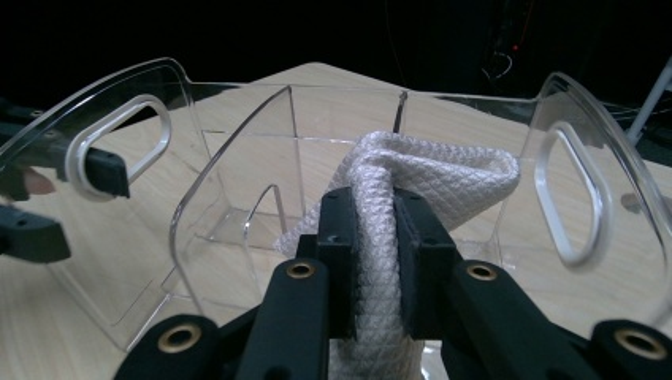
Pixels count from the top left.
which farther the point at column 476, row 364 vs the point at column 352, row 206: point at column 352, row 206
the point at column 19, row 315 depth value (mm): 245
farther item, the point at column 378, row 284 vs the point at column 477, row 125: point at column 477, row 125
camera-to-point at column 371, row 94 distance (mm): 235
